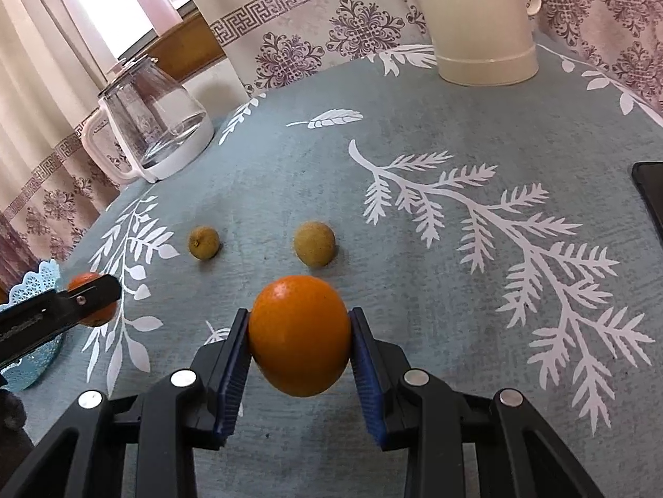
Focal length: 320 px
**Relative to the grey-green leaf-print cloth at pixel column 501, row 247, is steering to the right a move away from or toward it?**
toward

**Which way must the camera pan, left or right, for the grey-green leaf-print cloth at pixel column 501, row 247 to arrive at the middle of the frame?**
right

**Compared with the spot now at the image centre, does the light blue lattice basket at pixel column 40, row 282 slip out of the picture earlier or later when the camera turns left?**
later

